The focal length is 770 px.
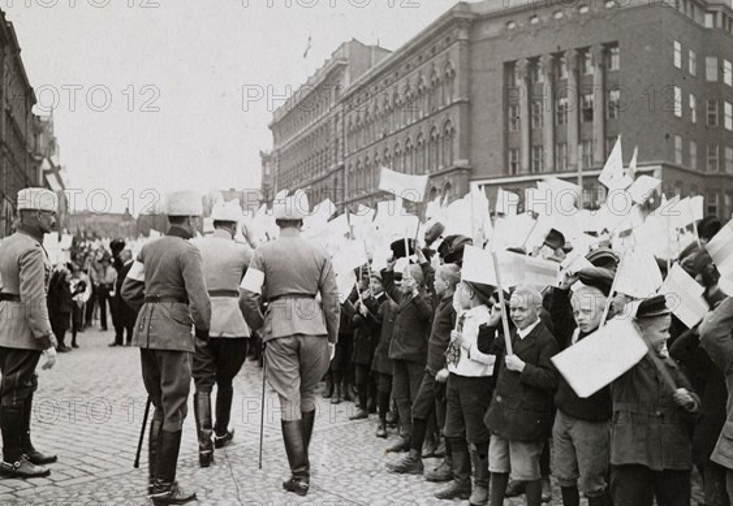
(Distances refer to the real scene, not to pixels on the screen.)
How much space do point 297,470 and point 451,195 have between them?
164 ft

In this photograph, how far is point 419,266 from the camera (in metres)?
7.28

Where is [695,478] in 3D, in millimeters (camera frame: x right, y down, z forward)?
(2609, 1784, 6126)

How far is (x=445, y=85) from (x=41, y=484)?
53340 mm

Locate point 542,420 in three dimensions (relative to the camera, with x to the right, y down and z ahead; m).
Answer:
(1.11, 1.06, 4.90)

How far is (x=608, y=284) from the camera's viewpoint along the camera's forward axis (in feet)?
15.9

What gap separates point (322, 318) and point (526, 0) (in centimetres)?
5102

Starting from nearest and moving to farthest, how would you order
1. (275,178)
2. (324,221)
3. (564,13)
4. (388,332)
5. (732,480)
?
(732,480), (388,332), (324,221), (564,13), (275,178)

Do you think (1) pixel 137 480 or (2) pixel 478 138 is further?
(2) pixel 478 138

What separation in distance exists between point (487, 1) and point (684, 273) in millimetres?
52941

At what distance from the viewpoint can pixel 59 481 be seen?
5783 millimetres

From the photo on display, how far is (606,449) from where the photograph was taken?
15.4 ft

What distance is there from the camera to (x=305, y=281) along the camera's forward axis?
603 centimetres

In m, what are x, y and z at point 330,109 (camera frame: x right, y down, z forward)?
(-3.46, -13.58, 73.24)

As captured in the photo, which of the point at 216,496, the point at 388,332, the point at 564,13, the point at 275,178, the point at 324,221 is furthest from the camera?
the point at 275,178

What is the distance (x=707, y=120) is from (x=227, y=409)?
51316mm

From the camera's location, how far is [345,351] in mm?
9971

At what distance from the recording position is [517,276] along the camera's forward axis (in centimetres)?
525

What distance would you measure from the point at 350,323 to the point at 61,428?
3.35 meters

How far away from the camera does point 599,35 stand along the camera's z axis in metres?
49.4

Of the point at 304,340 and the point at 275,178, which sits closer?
the point at 304,340

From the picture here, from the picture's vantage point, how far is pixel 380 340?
7763 mm

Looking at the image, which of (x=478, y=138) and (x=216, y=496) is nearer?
(x=216, y=496)
